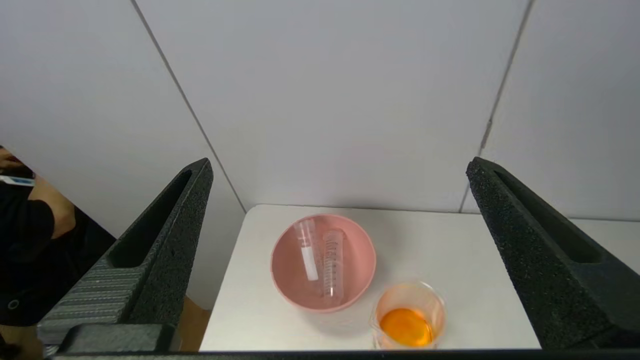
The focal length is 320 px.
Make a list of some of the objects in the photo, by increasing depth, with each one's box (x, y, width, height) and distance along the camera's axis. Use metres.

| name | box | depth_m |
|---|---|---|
| clear cup | [370, 282, 76, 68] | 0.476 |
| clear plastic tube | [323, 230, 23, 76] | 0.489 |
| pink bowl | [271, 214, 105, 98] | 0.491 |
| clear plastic tube | [294, 219, 28, 73] | 0.511 |

